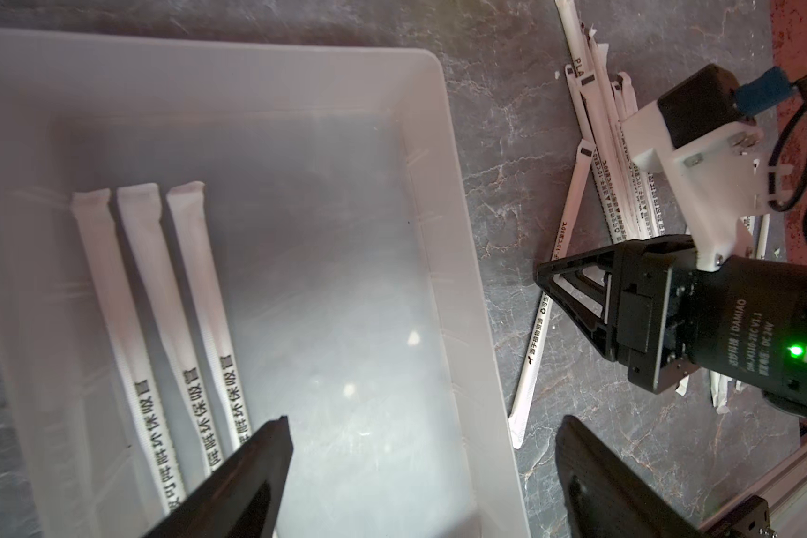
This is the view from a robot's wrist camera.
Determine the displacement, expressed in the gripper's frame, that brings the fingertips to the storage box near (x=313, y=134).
6.3 cm to the left; 6.3 cm up; 13.2 cm forward
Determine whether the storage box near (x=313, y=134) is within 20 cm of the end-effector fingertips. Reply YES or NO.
YES
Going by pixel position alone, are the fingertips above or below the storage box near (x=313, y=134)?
below
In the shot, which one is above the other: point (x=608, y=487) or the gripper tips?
the gripper tips
